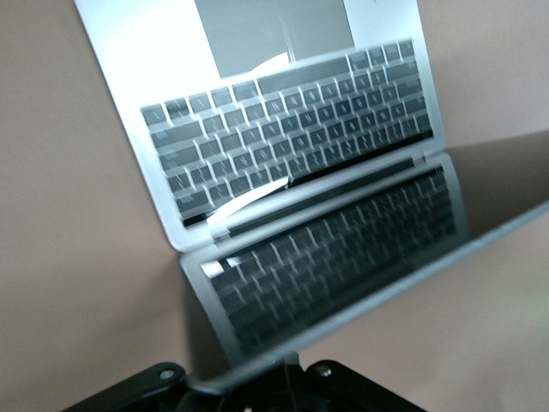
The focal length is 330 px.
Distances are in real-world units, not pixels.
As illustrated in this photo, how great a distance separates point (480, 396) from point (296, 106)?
43.6cm

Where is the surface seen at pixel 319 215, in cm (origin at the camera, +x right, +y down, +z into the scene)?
(3.9, 0.5, 30.8)

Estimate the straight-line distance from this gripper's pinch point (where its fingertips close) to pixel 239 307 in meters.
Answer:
0.109

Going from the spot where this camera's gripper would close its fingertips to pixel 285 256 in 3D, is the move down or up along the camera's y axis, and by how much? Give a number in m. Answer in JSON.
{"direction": "up", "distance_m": 0.022}

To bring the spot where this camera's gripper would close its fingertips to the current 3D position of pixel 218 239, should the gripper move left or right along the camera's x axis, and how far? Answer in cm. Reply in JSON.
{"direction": "left", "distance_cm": 4.0}

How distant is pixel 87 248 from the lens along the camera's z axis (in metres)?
0.254

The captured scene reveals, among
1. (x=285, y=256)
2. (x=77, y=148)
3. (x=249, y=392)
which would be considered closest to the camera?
(x=249, y=392)

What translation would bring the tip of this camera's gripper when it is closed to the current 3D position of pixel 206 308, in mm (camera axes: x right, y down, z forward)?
(-45, 14, 93)

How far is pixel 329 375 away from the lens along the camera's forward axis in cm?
10.6

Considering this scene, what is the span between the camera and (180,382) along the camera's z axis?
0.108 m

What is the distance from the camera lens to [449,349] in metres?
0.400

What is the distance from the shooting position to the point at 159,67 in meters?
0.255

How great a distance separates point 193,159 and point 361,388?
21.5cm

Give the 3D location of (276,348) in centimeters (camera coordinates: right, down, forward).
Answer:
(0.0, 10.4, 24.7)

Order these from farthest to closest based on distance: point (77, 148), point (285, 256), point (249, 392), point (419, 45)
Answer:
1. point (419, 45)
2. point (285, 256)
3. point (77, 148)
4. point (249, 392)

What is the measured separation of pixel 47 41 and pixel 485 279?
501 mm

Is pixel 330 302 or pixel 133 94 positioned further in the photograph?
pixel 330 302

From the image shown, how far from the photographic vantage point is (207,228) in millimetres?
279

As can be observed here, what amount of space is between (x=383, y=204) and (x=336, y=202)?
5.0 centimetres

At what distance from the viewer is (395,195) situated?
334 millimetres

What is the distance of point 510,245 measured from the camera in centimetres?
42.2

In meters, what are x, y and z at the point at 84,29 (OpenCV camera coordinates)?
(-0.140, -0.130, 0.239)

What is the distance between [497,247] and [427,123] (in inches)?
7.61

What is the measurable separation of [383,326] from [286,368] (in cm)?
27.7

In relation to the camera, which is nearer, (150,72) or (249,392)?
(249,392)

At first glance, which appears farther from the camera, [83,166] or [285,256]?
[285,256]

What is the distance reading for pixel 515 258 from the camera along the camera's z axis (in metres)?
0.427
